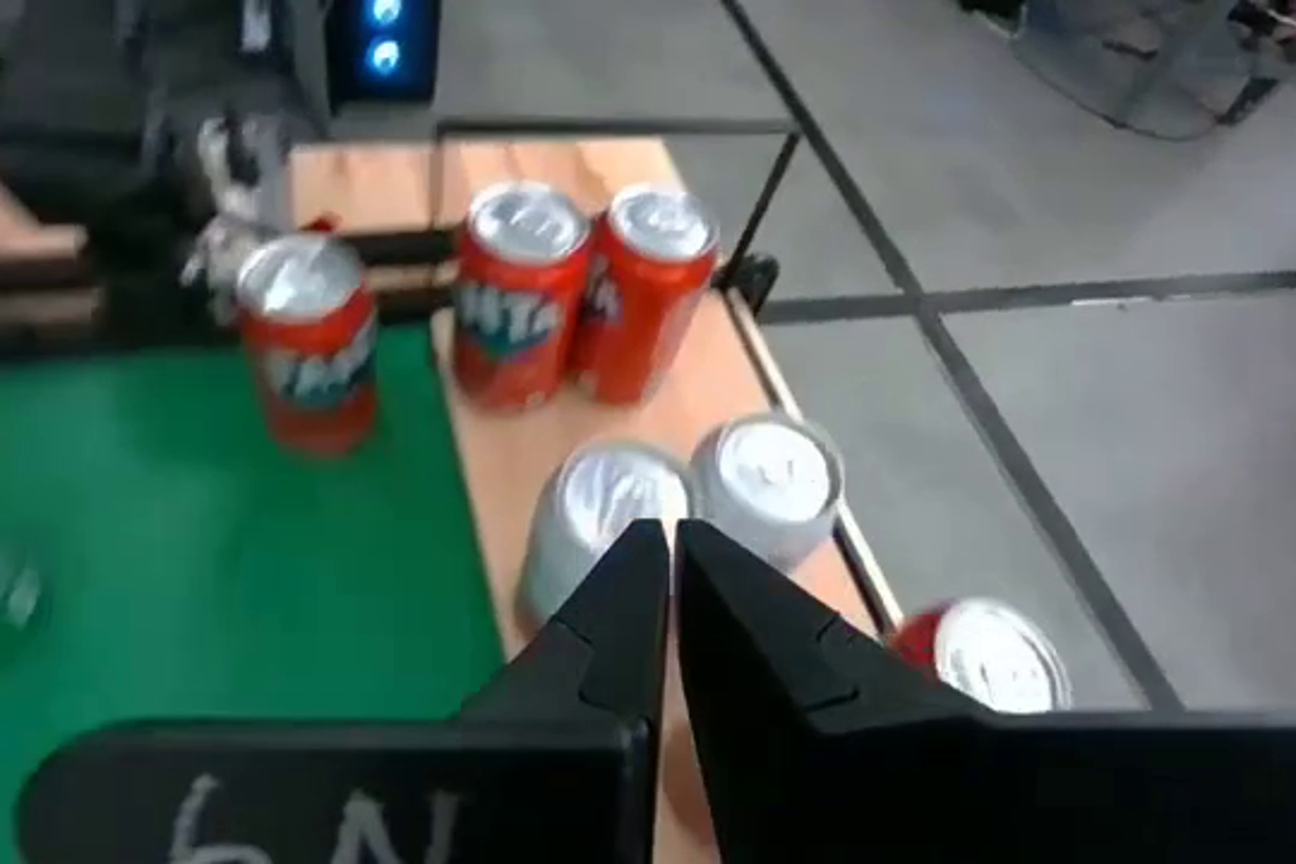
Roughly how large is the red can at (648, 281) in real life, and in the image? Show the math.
Physical size ≈ 12.3 cm
Endpoints: (625, 401), (667, 189)
Size in pixels = √((667 - 625)² + (401 - 189)²) = 216 px
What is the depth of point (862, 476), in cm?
161.2
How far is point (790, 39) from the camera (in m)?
2.558
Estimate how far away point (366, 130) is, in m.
1.871
